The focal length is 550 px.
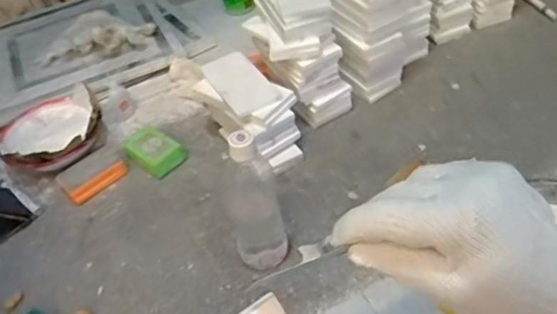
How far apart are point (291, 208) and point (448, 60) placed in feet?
1.472

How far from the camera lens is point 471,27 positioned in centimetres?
108.4

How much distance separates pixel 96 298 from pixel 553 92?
78.4cm

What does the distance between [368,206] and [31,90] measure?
0.945 metres

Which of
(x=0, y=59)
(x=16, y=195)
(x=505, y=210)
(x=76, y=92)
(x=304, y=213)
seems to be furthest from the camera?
(x=0, y=59)

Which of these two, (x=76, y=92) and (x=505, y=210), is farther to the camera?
(x=76, y=92)

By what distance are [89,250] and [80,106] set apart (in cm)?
30.4

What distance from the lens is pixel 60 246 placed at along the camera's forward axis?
2.687 ft

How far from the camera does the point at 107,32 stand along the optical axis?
115.2cm

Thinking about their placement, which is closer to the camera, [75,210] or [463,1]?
[75,210]

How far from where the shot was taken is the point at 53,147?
35.40 inches

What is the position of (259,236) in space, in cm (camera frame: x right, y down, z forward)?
(-2.5, 10.3, 71.9)

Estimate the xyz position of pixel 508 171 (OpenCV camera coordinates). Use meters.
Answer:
(0.130, 0.008, 0.304)

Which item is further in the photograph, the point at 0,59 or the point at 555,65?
the point at 0,59

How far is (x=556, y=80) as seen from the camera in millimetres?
932

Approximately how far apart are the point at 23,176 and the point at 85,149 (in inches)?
4.17

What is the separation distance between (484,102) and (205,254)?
527 mm

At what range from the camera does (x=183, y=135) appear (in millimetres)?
984

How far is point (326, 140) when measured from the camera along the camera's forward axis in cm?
91.7

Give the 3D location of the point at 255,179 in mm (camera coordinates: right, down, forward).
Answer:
(-28, 28, 694)

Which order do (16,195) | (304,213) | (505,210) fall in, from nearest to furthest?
(505,210) < (304,213) < (16,195)

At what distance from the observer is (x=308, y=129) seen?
37.08 inches

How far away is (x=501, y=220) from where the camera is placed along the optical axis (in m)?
0.278
